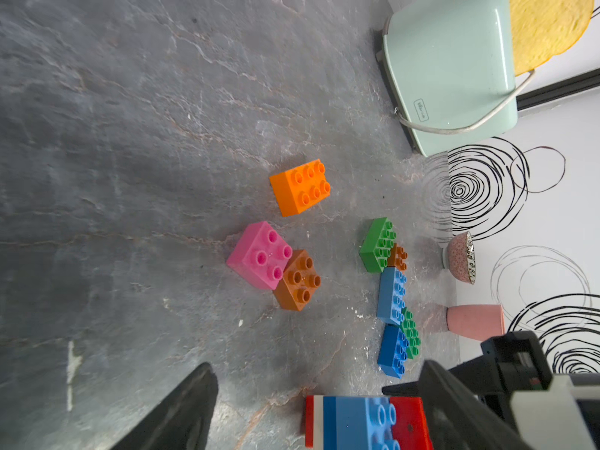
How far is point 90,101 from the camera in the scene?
12.4 cm

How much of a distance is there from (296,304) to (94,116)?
0.490 ft

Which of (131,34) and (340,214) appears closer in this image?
(131,34)

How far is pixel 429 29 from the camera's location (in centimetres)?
33.7

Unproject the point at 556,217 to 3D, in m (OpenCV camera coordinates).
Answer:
(0.649, -0.019, 0.594)

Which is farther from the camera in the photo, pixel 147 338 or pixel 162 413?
pixel 147 338

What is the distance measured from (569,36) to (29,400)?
0.573 m

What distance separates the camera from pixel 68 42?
12.0cm

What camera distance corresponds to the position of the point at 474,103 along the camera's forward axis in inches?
14.44

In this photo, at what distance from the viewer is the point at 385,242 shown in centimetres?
30.0

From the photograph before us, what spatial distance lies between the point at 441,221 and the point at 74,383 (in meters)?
0.690

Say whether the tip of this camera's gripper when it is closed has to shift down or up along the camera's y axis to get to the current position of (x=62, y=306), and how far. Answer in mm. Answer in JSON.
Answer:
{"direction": "up", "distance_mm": 20}

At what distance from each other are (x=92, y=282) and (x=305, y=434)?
18.2 centimetres

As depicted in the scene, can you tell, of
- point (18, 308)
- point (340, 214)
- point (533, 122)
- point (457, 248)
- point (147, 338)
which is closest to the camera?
point (18, 308)

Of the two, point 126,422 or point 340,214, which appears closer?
point 126,422

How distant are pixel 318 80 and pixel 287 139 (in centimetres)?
9.1

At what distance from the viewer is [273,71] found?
217mm

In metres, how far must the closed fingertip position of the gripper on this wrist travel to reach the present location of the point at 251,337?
0.092

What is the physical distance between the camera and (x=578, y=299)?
1.773 feet

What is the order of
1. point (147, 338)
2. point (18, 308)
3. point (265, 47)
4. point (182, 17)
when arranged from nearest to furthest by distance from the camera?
1. point (18, 308)
2. point (147, 338)
3. point (182, 17)
4. point (265, 47)

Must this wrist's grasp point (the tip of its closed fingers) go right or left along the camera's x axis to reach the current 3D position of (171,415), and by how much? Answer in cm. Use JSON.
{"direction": "left", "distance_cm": 4.1}

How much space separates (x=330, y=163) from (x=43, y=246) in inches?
8.70

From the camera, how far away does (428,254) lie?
50.3 cm

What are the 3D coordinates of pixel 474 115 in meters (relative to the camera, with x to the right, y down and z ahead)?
(0.273, -0.160, 0.377)

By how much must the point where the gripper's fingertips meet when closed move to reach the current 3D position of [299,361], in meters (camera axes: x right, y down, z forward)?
(-0.007, 0.053, 0.110)

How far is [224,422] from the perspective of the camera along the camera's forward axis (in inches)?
6.05

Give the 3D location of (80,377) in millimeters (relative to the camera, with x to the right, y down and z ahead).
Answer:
(-92, 60, 111)
